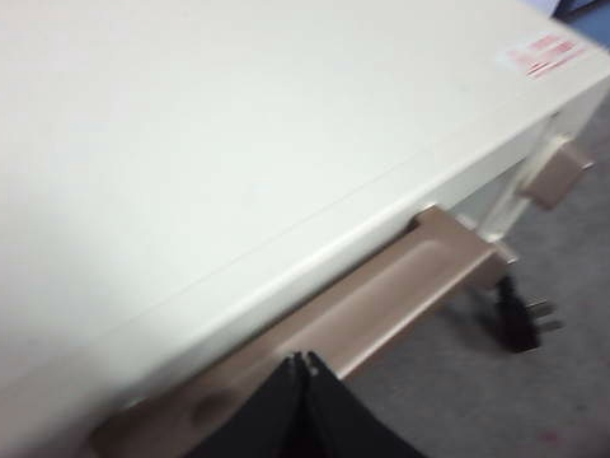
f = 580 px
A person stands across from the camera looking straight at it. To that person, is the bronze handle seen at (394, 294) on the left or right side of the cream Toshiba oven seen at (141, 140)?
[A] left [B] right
[A] left
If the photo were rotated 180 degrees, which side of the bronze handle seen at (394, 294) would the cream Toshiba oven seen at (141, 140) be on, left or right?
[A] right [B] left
[A] right
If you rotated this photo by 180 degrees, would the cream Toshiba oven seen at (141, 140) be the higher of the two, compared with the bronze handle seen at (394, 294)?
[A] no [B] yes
[A] no
